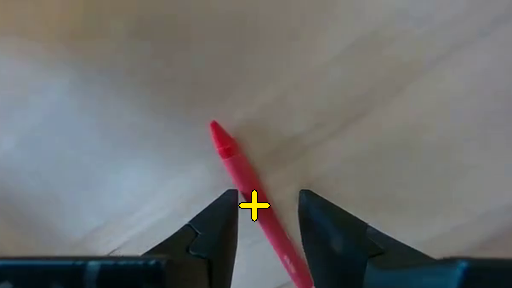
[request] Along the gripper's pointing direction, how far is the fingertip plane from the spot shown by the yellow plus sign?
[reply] 7 mm
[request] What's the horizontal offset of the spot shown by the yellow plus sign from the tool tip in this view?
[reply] 7 mm to the left
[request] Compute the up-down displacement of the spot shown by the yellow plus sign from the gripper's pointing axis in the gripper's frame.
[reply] 4 mm down
